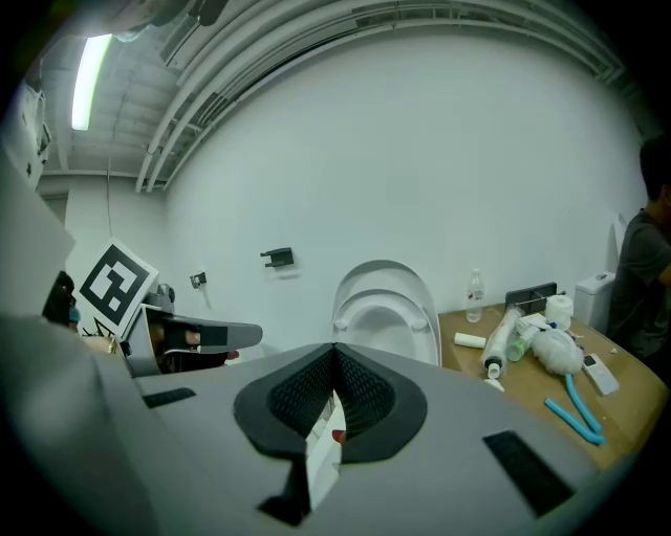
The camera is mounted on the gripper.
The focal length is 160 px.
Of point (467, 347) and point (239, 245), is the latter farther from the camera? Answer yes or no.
Yes.
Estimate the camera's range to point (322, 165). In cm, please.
75.8 cm.
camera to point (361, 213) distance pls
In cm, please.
73.2 cm.
